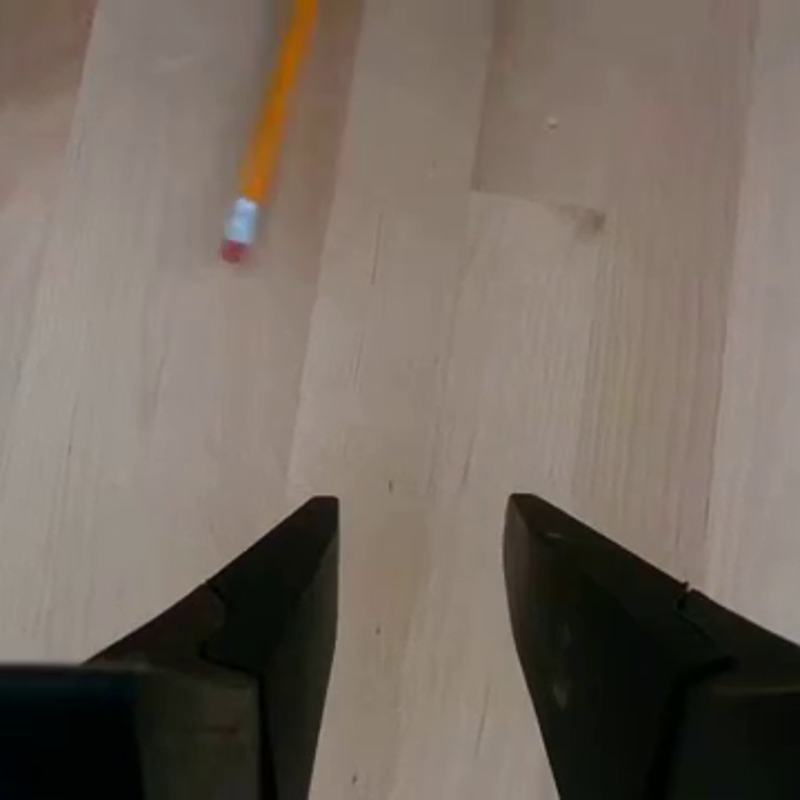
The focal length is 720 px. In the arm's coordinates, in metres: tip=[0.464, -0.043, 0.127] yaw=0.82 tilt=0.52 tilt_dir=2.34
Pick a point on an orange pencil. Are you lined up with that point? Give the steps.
Orange pencil: at (261, 158)
Where the gripper would land: (383, 532)
Gap right in the picture: about -0.041 m
Gap up in the picture: about 0.126 m
Picture right, in the arm's axes = (cos(yaw), sin(yaw)) = (cos(0.82), sin(0.82)) = (0.682, 0.731)
Picture up, in the arm's axes = (-sin(yaw), cos(yaw)) = (-0.731, 0.682)
Move = gap right * picture right + gap up * picture up = -0.041 * (0.682, 0.731) + 0.126 * (-0.731, 0.682) = (-0.120, 0.056) m
Target = tip + move = (0.464, -0.043) + (-0.120, 0.056) = (0.344, 0.013) m
Distance to move = sqrt((-0.120)^2 + 0.056^2) = 0.132 m
Lined up (within 0.02 m)? 0.132 >= 0.02, so no
